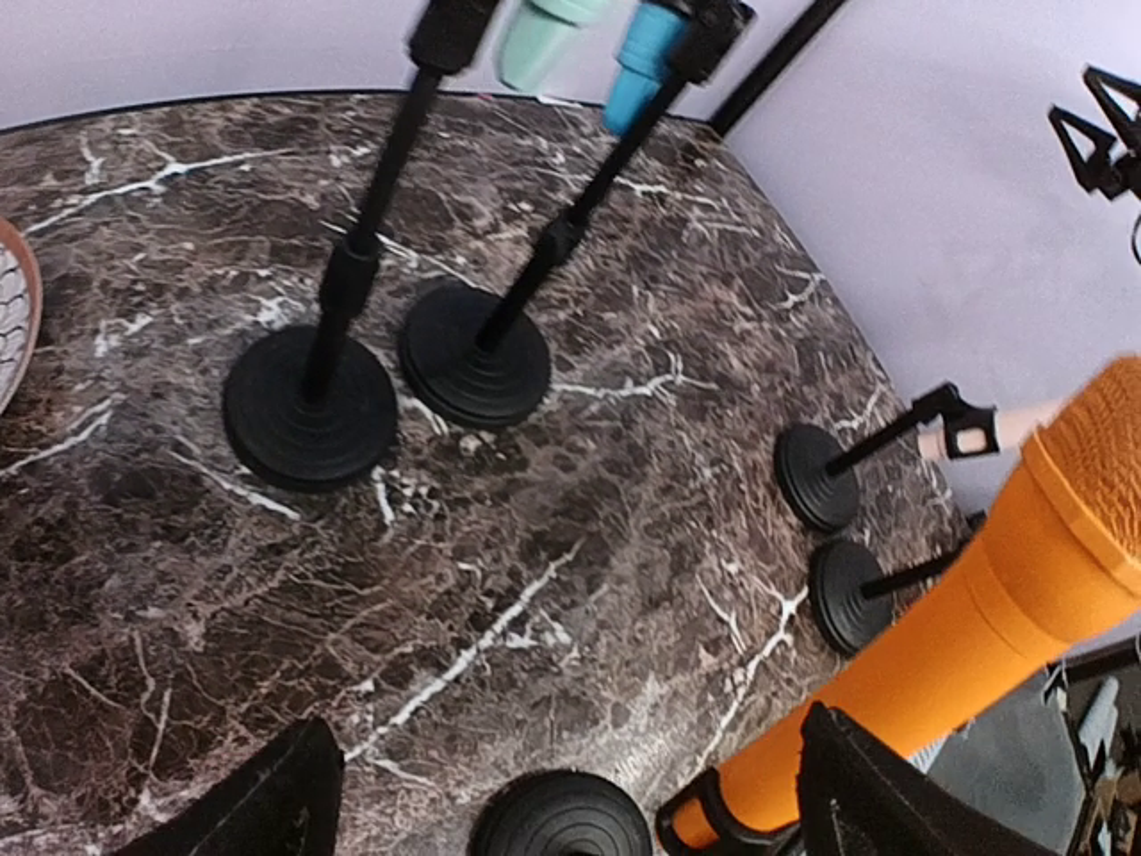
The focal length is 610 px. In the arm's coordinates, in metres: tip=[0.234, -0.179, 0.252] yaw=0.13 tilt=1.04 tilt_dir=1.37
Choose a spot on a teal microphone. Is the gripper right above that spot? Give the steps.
Teal microphone: at (544, 25)
Where the gripper would land: (342, 747)
Gap right in the image ≈ -0.017 m (as if seen from straight overhead; perspective puts the point's pixel right of the landing spot)
Gap up in the image ≈ 0.203 m
Image right, in the arm's axes = (cos(yaw), sin(yaw)) = (cos(0.13), sin(0.13)) = (0.992, 0.130)
Image up, in the arm's axes = (-sin(yaw), cos(yaw)) = (-0.130, 0.992)
Move = gap right × image right + gap up × image up = -0.017 × (0.992, 0.130) + 0.203 × (-0.130, 0.992) = (-0.043, 0.199) m
New position = tip + move = (0.234, -0.179) + (-0.043, 0.199) = (0.191, 0.020) m
Distance to move = √((-0.043)² + 0.199²) = 0.204 m
Lined up (within 0.02 m)? 0.204 ≥ 0.02, so no
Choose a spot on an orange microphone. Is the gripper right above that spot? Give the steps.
Orange microphone: at (1047, 578)
Where the gripper would land: (342, 747)
Gap right in the image ≈ 0.078 m
Gap up in the image ≈ 0.020 m
Image right, in the arm's axes = (cos(yaw), sin(yaw)) = (cos(0.13), sin(0.13)) = (0.992, 0.130)
Image up, in the arm's axes = (-sin(yaw), cos(yaw)) = (-0.130, 0.992)
Move = gap right × image right + gap up × image up = 0.078 × (0.992, 0.130) + 0.020 × (-0.130, 0.992) = (0.075, 0.030) m
New position = tip + move = (0.234, -0.179) + (0.075, 0.030) = (0.309, -0.149) m
Distance to move = √(0.075² + 0.030²) = 0.081 m
Lined up (within 0.02 m)? 0.081 ≥ 0.02, so no
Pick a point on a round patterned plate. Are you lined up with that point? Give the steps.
Round patterned plate: at (25, 325)
Where the gripper would land: (342, 747)
Gap right in the image ≈ -0.233 m
Gap up in the image ≈ 0.185 m
Image right, in the arm's axes = (cos(yaw), sin(yaw)) = (cos(0.13), sin(0.13)) = (0.992, 0.130)
Image up, in the arm's axes = (-sin(yaw), cos(yaw)) = (-0.130, 0.992)
Move = gap right × image right + gap up × image up = -0.233 × (0.992, 0.130) + 0.185 × (-0.130, 0.992) = (-0.255, 0.153) m
New position = tip + move = (0.234, -0.179) + (-0.255, 0.153) = (-0.021, -0.026) m
Distance to move = √((-0.255)² + 0.153²) = 0.297 m
Lined up (within 0.02 m)? 0.297 ≥ 0.02, so no
